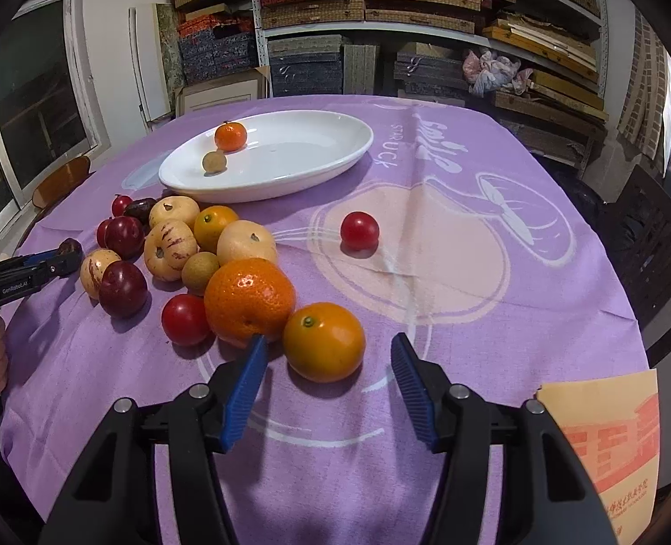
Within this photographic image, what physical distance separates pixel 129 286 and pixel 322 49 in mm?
1455

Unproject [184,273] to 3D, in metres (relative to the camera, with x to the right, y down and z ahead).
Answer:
(-0.098, 0.000, 0.157)

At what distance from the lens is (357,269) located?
18.1 cm

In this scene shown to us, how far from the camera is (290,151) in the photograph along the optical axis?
31.2 centimetres

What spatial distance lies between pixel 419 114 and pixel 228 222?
487 mm

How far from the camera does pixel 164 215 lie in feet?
0.601

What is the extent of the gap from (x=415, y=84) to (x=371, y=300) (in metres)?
1.349

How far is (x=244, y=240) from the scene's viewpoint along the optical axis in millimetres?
157

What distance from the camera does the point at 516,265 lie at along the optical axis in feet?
0.593

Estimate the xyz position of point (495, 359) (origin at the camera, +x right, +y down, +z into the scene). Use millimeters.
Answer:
(92, 50, 131)

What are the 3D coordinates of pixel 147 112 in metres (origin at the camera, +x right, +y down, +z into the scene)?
(-1.098, -0.948, 1.098)

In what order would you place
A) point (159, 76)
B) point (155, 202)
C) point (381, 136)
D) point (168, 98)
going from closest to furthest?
point (155, 202) < point (381, 136) < point (159, 76) < point (168, 98)

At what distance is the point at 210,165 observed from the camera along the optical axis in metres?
0.268

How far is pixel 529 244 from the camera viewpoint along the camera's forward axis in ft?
0.649

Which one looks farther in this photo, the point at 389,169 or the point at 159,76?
the point at 159,76

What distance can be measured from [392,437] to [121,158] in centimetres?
72.6

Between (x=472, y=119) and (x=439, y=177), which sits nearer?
(x=439, y=177)

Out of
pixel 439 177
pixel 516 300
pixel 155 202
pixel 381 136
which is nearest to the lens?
pixel 516 300

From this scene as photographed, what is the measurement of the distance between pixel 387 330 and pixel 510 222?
0.177 metres

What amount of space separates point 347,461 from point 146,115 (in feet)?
5.925

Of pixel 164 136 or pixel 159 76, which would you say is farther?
pixel 159 76

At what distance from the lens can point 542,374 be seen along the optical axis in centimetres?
11.9

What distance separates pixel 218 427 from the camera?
59mm
